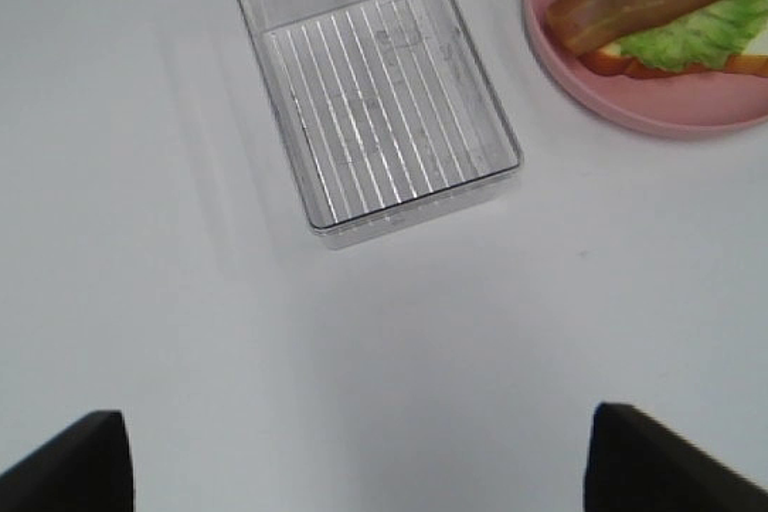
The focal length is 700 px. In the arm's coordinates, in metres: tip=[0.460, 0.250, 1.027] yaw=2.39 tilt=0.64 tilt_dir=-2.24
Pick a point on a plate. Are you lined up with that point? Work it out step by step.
Plate: pixel (689, 105)
Going straight down, the gripper lands at: (378, 466)
Offset right in the image ≈ 0.202 m
Offset up in the image ≈ 0.227 m
Image right, in the arm's axes = (cos(yaw), sin(yaw)) = (cos(2.39), sin(2.39)) = (-0.731, 0.683)
Image up, in the arm's axes = (-sin(yaw), cos(yaw)) = (-0.683, -0.731)
Move = offset right × image right + offset up × image up = 0.202 × (-0.731, 0.683) + 0.227 × (-0.683, -0.731) = (-0.303, -0.028) m
Goal = tip + move = (0.460, 0.250) + (-0.303, -0.028) = (0.157, 0.222) m
Length of the move = √((-0.303)² + (-0.028)²) = 0.304 m
Lined up (within 0.02 m)? 0.304 ≥ 0.02, so no
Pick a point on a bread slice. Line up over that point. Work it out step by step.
Bread slice: pixel (764, 56)
Going straight down, the gripper lands at: (378, 466)
Offset right in the image ≈ 0.243 m
Offset up in the image ≈ 0.251 m
Image right, in the arm's axes = (cos(yaw), sin(yaw)) = (cos(2.39), sin(2.39)) = (-0.731, 0.683)
Image up, in the arm's axes = (-sin(yaw), cos(yaw)) = (-0.683, -0.731)
Move = offset right × image right + offset up × image up = 0.243 × (-0.731, 0.683) + 0.251 × (-0.683, -0.731) = (-0.349, -0.018) m
Goal = tip + move = (0.460, 0.250) + (-0.349, -0.018) = (0.111, 0.232) m
Length of the move = √((-0.349)² + (-0.018)²) = 0.349 m
Lined up before the move (within 0.02 m)? 0.349 ≥ 0.02, so no
